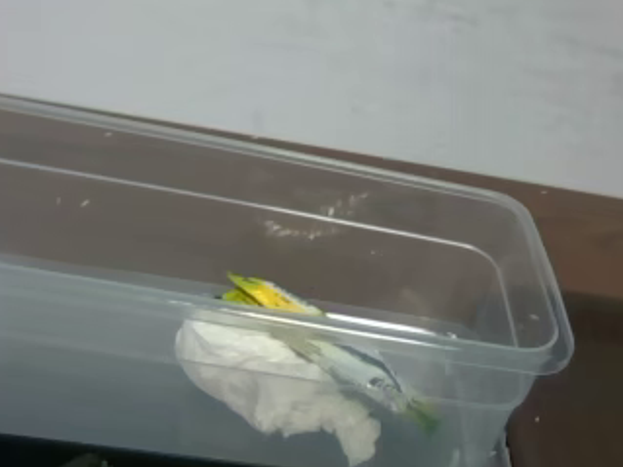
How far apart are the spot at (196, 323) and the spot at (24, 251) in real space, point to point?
18.6 cm
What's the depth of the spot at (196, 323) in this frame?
23.5 cm
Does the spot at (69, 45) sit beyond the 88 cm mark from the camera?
no
